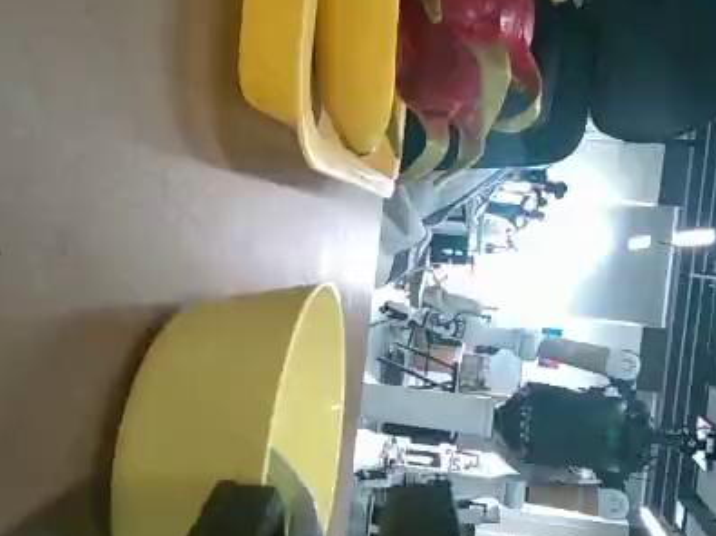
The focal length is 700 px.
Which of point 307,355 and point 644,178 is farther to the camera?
point 644,178

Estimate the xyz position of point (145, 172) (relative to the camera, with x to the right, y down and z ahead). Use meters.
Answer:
(-0.060, -0.027, 0.200)

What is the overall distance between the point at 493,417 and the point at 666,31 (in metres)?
1.55

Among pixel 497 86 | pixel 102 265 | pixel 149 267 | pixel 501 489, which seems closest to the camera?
pixel 102 265

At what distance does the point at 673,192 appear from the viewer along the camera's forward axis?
6.36 meters

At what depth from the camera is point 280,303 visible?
20.6 centimetres

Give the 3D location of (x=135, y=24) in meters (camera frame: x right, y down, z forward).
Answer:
(-0.058, -0.064, 0.186)

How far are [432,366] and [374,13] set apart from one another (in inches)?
218.53

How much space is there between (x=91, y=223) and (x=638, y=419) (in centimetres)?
207.9

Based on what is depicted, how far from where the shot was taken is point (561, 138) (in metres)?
0.86

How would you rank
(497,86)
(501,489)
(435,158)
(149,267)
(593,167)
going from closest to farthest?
(149,267), (497,86), (435,158), (501,489), (593,167)

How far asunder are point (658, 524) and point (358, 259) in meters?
6.52

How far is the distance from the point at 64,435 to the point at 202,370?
0.04 m

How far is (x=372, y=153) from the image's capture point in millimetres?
366

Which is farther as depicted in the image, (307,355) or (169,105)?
(307,355)

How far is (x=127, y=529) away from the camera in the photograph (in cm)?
18.4

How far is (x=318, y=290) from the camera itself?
21.6 cm

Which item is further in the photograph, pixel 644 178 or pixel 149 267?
pixel 644 178

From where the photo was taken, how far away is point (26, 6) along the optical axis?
0.14 m

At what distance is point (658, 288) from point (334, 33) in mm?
6717

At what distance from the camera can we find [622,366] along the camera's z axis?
2.07 m

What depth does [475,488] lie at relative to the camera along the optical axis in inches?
84.87

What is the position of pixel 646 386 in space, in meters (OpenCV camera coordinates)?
(2.753, 1.136, 6.556)
